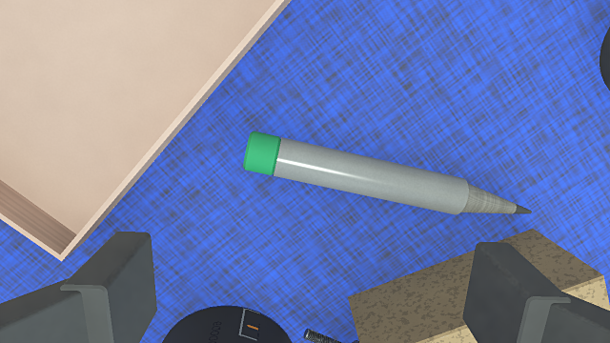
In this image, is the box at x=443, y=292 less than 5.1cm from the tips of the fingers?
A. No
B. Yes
A.
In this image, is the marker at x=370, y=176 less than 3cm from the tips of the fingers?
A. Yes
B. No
B.
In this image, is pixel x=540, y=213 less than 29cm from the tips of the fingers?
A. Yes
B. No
A.
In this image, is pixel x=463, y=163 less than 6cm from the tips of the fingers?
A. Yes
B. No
B.
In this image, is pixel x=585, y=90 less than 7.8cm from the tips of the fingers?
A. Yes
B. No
B.
